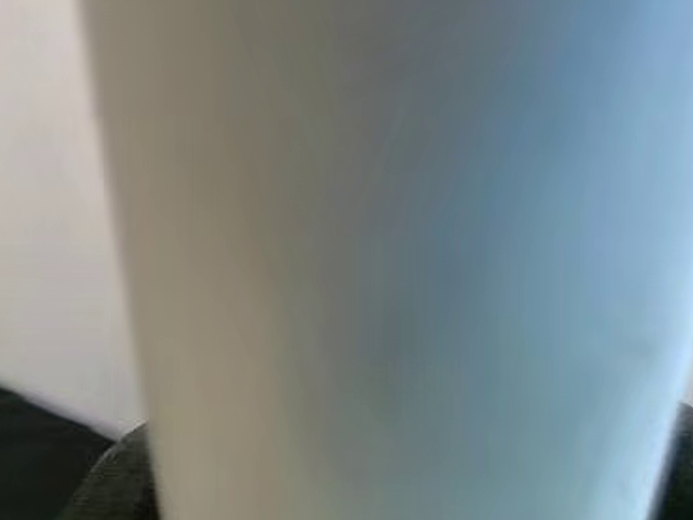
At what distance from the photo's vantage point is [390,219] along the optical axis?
55mm

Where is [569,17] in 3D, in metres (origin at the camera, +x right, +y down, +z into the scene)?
(0.015, -0.016, 0.054)

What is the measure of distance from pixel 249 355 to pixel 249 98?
1.9cm

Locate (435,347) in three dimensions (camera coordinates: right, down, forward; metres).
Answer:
(0.007, 0.007, 0.057)

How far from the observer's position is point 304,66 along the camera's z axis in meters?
0.054

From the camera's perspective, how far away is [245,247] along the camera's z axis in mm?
58

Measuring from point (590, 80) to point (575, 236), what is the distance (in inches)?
0.44

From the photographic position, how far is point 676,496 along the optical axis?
0.222 ft

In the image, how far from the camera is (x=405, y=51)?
0.172ft

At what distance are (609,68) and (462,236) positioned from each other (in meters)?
0.016

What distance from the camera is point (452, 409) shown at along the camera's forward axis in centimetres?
5.8

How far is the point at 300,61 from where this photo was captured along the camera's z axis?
54mm

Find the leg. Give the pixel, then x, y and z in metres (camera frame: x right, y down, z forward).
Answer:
(420, 289), at (0.005, 0.002, 0.056)

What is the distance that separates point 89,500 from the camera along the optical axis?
0.227ft
